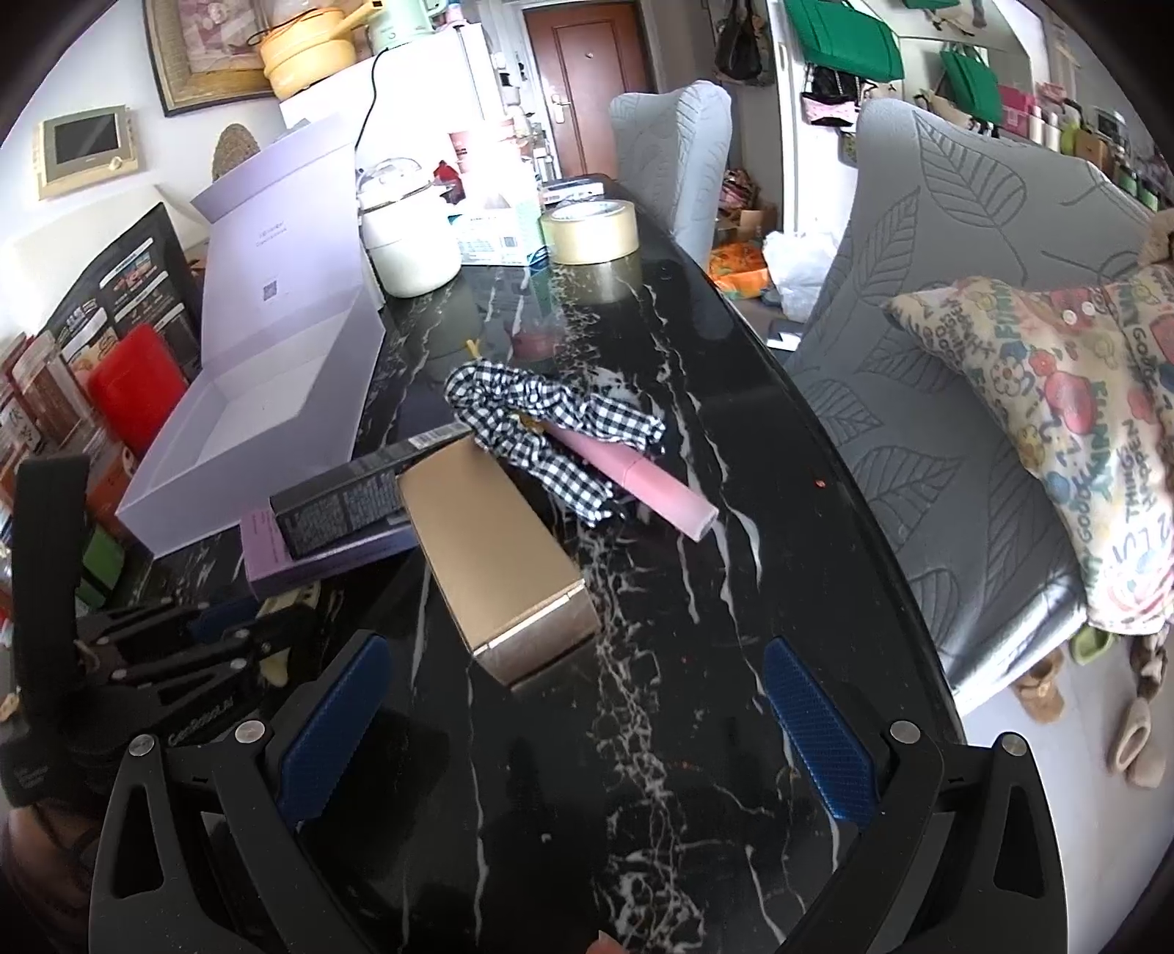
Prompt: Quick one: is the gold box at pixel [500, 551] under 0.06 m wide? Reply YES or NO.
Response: YES.

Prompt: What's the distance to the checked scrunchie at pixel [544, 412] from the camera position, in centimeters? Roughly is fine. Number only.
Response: 19

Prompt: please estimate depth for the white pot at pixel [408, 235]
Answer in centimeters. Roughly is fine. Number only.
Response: 39

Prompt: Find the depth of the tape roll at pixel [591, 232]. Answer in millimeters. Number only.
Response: 397

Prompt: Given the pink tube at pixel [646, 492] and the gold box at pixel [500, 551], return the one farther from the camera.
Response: pink tube

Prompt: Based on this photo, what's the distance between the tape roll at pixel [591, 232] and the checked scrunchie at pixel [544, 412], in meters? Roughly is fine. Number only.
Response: 0.31

